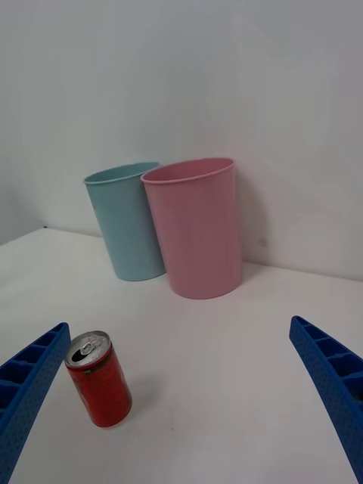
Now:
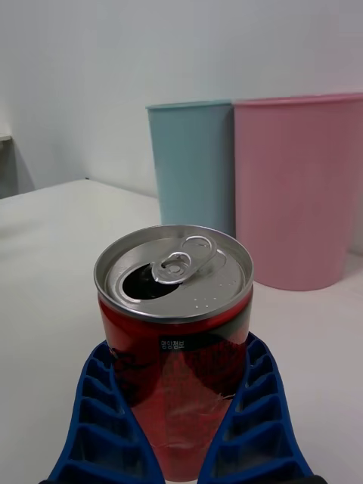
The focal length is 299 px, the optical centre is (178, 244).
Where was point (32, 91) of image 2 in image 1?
out of view
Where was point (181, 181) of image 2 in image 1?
[118, 231]
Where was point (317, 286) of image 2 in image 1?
[222, 292]
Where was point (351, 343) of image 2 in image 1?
[239, 327]
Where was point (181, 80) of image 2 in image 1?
[110, 147]
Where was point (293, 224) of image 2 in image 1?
[194, 254]
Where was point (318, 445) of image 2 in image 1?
[209, 390]
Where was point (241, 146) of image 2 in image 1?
[151, 206]
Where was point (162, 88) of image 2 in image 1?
[97, 153]
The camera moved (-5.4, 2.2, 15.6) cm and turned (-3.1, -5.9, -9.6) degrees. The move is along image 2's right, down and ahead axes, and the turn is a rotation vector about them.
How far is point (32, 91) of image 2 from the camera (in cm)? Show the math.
Same point in image 1: out of view, so can't triangulate
Depth ≈ 109.7 cm
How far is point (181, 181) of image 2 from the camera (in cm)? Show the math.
Same point in image 1: (118, 231)
Lens distortion: small
Without the rotation = (118, 231) rotated by (3.1, 5.9, 9.6) degrees = (153, 208)
Parallax in x = 153 - 181 = -28 px
Pixels from centre = 153 - 178 = -25 px
Depth = (focal length · move right - pixels from centre · move ahead) / parallax = (299 · (-5.4) - (-25) · 15.6) / (-28) = (-1614.6 - (-390)) / (-28) = -1224.6 / (-28) = 43.7 cm
